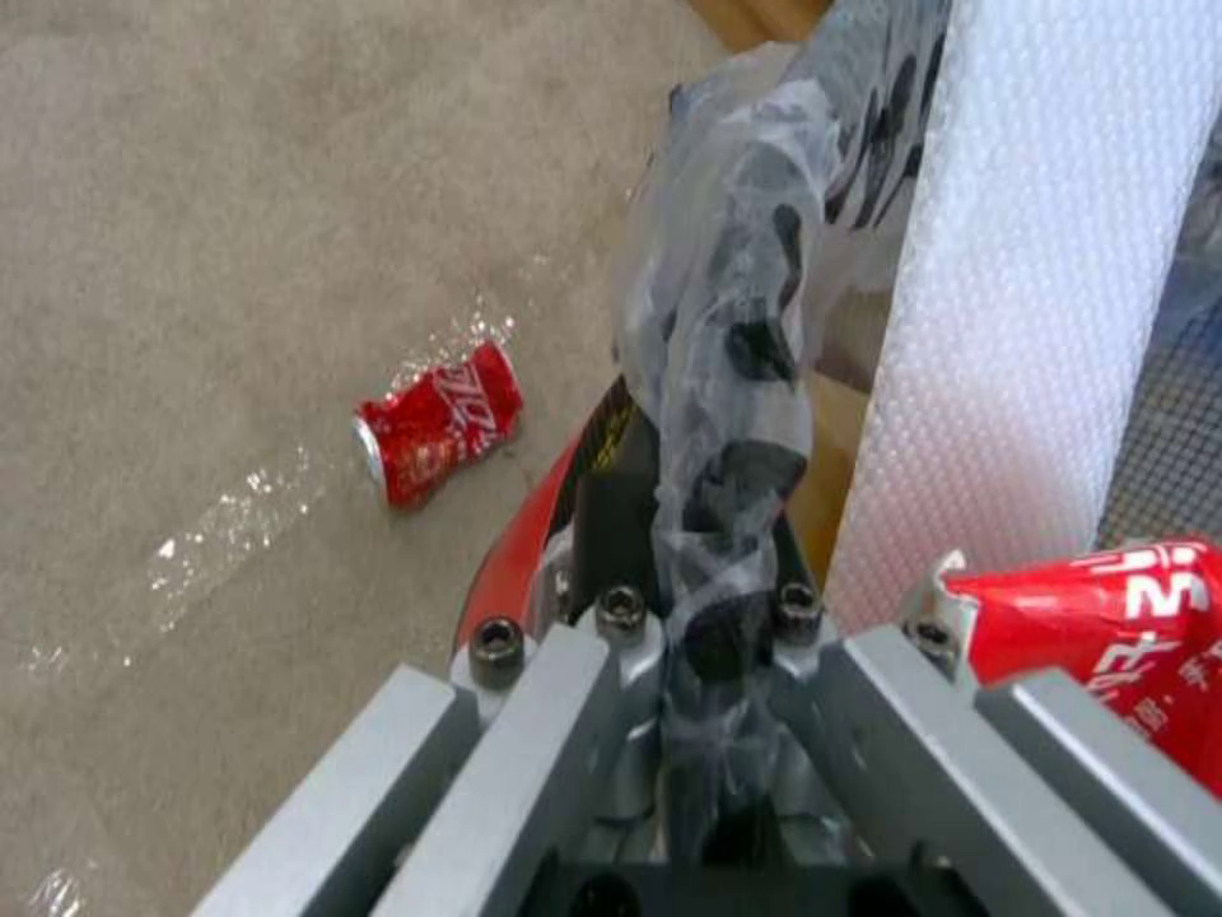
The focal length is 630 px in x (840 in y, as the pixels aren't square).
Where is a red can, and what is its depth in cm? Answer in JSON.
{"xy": [435, 422], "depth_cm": 47.1}
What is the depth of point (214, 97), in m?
0.55
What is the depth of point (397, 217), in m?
0.57
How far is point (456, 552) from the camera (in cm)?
47.5
